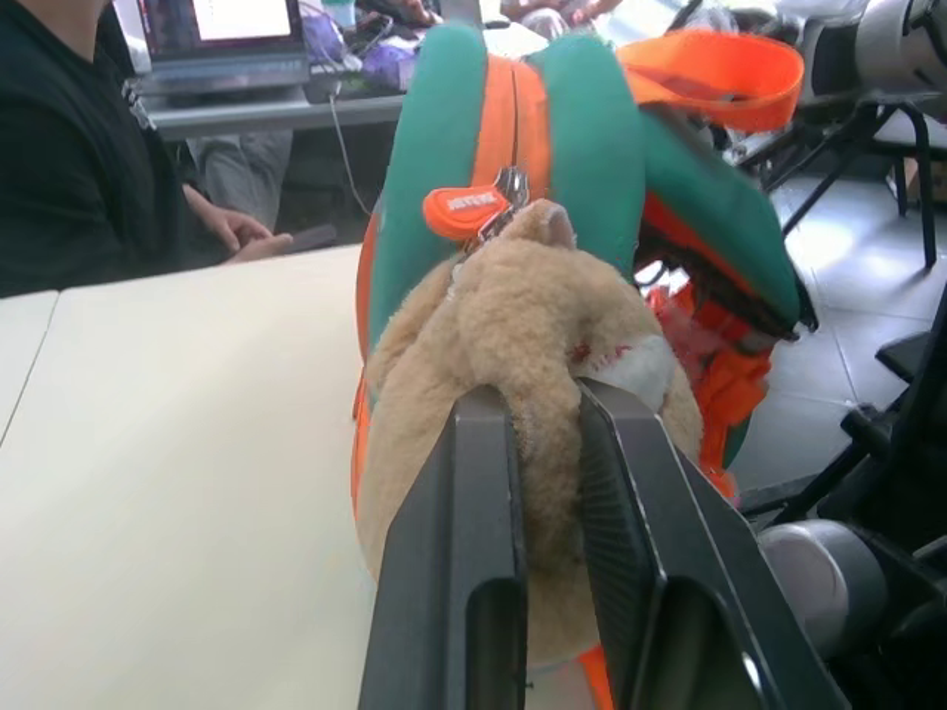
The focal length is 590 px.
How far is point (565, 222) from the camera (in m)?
0.115
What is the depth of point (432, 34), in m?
0.172
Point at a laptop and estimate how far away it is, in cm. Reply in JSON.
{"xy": [209, 45], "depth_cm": 93.7}
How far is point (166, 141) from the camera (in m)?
0.922
